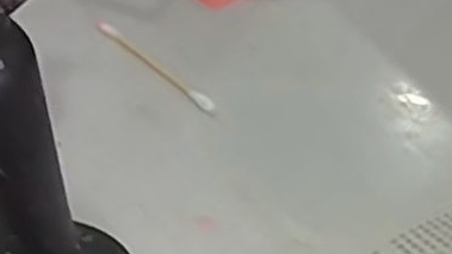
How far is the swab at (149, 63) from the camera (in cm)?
33.9
